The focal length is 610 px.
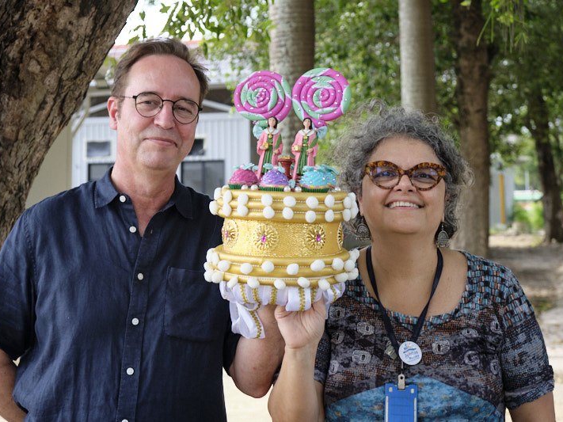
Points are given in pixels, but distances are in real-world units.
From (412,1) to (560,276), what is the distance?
10.9 metres

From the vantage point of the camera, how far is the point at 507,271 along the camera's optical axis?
255 cm

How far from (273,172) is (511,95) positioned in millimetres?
13617

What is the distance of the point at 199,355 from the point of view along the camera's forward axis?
7.40ft

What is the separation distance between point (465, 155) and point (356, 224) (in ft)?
26.4

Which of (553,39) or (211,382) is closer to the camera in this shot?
(211,382)

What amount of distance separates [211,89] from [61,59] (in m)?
11.5

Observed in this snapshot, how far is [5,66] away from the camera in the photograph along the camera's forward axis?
2.71m

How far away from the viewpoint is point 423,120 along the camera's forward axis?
2632 mm

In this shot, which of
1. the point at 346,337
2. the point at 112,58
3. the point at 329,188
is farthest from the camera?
the point at 112,58

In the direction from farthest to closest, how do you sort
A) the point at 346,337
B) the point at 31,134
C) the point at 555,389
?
the point at 555,389, the point at 31,134, the point at 346,337

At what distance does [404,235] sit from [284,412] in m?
0.81

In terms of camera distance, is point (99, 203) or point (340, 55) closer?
point (99, 203)

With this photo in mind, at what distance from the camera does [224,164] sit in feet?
48.1

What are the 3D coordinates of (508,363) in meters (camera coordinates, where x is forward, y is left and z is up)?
(2.43, -0.89, -0.60)

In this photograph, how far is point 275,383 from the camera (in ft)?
7.40

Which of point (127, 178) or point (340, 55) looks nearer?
point (127, 178)

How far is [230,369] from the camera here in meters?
2.44

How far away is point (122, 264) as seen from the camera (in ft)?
7.40

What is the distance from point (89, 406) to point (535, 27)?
1197 cm

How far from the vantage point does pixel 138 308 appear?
220 cm

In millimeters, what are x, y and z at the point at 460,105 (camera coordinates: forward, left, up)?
(10242, -2969, 1748)

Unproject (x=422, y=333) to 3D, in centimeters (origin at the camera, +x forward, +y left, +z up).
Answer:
(238, -55, -48)
